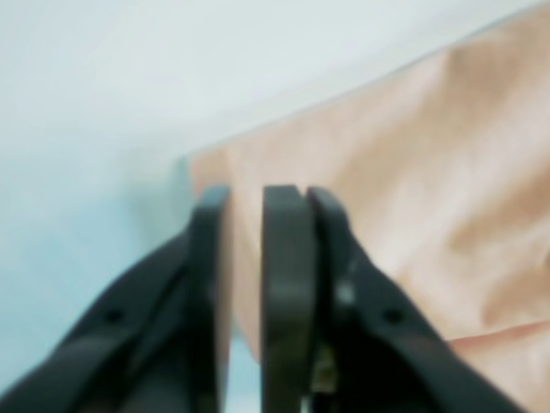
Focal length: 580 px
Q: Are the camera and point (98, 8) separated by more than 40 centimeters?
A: no
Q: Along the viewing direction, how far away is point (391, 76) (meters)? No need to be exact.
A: approximately 0.18 meters
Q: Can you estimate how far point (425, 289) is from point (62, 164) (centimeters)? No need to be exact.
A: approximately 17 centimeters
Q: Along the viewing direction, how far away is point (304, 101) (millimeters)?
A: approximately 200 millimeters
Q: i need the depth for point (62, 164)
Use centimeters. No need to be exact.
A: approximately 26 centimeters
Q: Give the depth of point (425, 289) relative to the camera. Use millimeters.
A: approximately 191 millimeters
